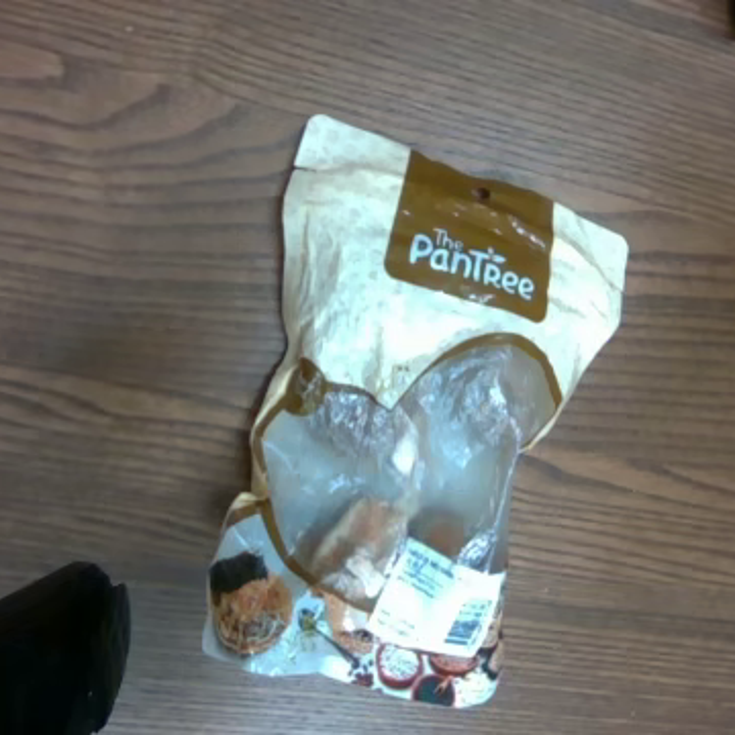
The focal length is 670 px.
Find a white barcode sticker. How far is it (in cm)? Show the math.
Location: (437, 601)
Opposite edges: (387, 585), (486, 624)
Span in the image = √((486 − 387)² + (624 − 585)²) = 106 px
True span ≈ 4.4 cm
Depth = focal length × true span / span in the image = 670 × 4.4 / 106 = 27.8 cm
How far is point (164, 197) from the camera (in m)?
0.269
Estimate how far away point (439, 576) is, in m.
0.266
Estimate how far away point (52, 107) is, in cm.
25.8
